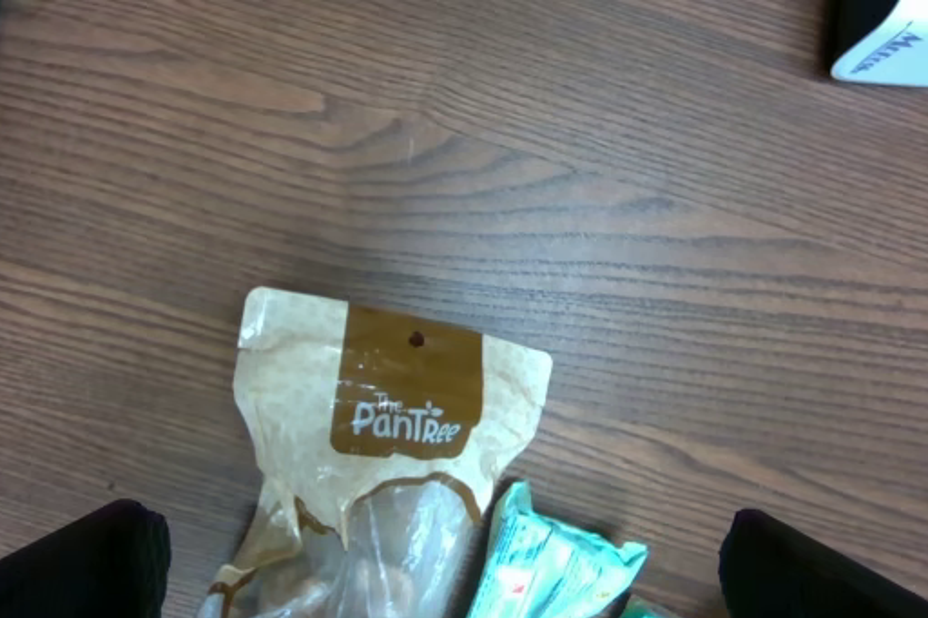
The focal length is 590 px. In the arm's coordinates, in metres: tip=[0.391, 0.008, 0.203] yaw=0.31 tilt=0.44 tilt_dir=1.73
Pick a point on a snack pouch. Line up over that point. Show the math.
Snack pouch: pixel (390, 399)
Going straight down, the gripper lands at: (409, 399)
Offset right in the picture ≈ -0.008 m
Offset up in the picture ≈ 0.001 m
Picture right, in the arm's axes = (cos(yaw), sin(yaw)) = (cos(0.31), sin(0.31)) = (0.952, 0.305)
Picture up, in the arm's axes = (-sin(yaw), cos(yaw)) = (-0.305, 0.952)
Move = offset right · picture right + offset up · picture up = -0.008 · (0.952, 0.305) + 0.001 · (-0.305, 0.952) = (-0.008, -0.001) m
Goal = tip + move = (0.391, 0.008) + (-0.008, -0.001) = (0.383, 0.007) m
Distance to move = √((-0.008)² + (-0.001)²) = 0.008 m
Lined up to begin with (within 0.02 m)? 0.008 < 0.02, so yes
